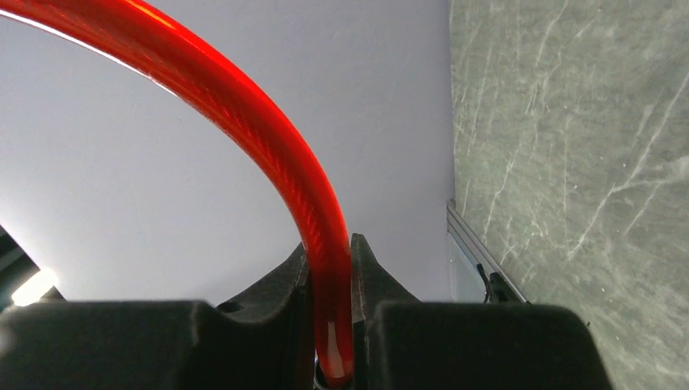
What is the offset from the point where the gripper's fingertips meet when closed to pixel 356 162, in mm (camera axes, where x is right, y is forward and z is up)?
(16, 505, 75)

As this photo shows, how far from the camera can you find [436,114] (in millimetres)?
623

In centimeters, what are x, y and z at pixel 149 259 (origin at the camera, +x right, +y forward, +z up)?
(-41.2, 71.6, -13.5)

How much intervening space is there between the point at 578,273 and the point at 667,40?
0.747 feet

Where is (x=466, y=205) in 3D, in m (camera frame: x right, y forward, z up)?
(0.208, 0.632, -0.021)

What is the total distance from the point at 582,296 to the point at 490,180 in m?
0.20

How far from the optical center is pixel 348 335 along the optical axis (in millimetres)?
106

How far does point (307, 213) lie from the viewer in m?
0.09

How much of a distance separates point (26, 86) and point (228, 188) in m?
0.33

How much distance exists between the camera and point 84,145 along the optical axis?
0.59m

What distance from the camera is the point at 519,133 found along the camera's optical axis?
1.347 feet

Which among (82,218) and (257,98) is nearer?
(257,98)

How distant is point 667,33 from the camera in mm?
221

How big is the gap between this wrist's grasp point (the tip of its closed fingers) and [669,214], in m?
0.25

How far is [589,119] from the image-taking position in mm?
299

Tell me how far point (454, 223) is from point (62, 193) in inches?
28.90

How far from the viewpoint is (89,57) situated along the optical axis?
0.52 meters

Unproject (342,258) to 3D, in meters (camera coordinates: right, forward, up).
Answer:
(-0.002, 0.100, -0.019)

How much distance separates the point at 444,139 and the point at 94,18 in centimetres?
62.5

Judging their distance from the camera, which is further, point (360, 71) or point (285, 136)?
point (360, 71)

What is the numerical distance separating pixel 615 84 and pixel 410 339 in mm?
321

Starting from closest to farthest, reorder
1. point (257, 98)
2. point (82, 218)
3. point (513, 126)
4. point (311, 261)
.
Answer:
point (257, 98), point (311, 261), point (513, 126), point (82, 218)

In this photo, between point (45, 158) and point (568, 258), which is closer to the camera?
point (568, 258)

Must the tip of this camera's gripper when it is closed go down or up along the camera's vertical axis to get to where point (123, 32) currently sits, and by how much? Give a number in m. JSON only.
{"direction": "up", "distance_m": 0.050}

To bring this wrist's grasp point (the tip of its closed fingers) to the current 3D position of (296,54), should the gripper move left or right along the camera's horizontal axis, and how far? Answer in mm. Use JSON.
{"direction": "left", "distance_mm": 79}

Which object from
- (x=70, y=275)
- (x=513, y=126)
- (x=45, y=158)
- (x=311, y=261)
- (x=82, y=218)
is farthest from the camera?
(x=70, y=275)

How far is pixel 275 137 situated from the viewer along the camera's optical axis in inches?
3.29
